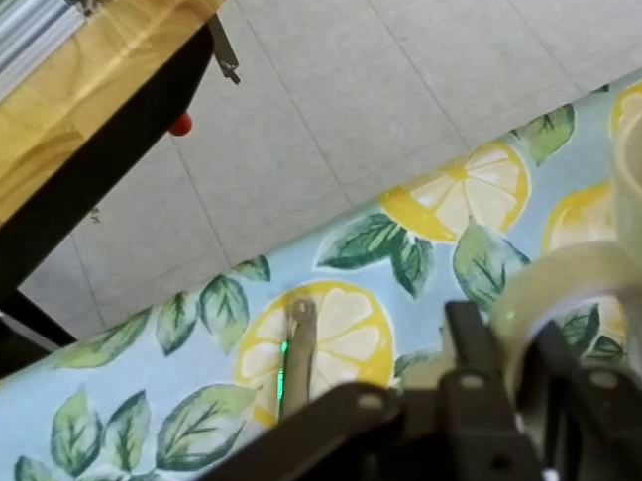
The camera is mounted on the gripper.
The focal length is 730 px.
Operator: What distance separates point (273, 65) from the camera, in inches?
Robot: It's 55.5 in away.
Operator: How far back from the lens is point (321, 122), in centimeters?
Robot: 133.7 cm, roughly.
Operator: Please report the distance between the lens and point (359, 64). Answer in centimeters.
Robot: That's 137.6 cm.
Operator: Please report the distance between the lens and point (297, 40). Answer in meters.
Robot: It's 1.425 m away.
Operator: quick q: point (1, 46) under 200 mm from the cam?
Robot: no
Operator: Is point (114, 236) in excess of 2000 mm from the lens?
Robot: no
